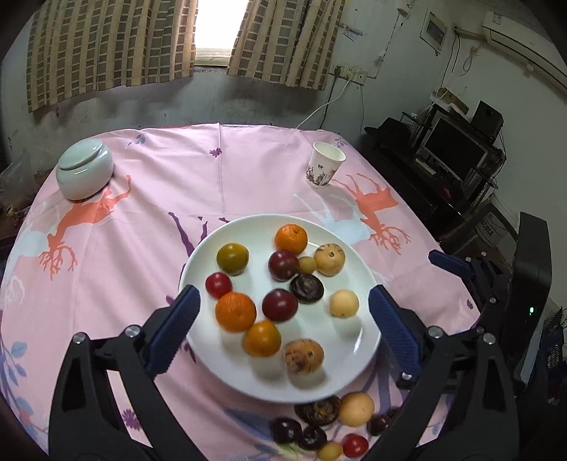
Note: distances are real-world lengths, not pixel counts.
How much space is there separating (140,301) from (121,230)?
12.4cm

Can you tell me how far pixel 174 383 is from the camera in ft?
0.539

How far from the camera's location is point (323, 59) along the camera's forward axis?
76.4 centimetres

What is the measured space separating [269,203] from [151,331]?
340mm

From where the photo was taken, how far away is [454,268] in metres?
0.175

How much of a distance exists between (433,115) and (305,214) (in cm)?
144.4

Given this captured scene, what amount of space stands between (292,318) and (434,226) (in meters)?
1.009

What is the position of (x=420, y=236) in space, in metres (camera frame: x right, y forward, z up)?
(0.305, 0.417, -0.025)

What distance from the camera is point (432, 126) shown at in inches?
45.09

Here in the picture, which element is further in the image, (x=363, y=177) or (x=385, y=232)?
(x=363, y=177)

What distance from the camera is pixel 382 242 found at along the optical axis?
1.260 feet

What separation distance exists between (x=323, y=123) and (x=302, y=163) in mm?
795

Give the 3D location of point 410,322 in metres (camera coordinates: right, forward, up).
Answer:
(0.054, 0.075, -0.041)

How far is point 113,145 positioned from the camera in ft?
1.345

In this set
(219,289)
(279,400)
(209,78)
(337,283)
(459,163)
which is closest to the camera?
(279,400)

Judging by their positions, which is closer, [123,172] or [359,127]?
[123,172]

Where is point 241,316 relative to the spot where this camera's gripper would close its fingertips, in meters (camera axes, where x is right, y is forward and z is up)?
(-0.043, 0.081, -0.061)

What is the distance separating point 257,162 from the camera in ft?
1.556

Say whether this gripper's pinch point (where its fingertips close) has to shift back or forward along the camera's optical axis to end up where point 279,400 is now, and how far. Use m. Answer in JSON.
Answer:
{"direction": "forward", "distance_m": 0.029}

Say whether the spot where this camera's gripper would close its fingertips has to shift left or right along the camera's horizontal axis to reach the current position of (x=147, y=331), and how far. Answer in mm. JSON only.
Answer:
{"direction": "left", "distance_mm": 55}

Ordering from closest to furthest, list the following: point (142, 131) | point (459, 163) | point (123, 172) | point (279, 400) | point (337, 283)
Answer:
point (279, 400) → point (337, 283) → point (123, 172) → point (142, 131) → point (459, 163)

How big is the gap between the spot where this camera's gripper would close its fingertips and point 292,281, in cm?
14.7

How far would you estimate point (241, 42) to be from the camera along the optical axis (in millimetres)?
632

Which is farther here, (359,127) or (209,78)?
(359,127)

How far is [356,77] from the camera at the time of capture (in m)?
0.986

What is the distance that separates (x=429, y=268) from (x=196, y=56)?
112.3 cm

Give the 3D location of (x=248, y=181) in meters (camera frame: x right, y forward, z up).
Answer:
(-0.070, 0.426, 0.088)
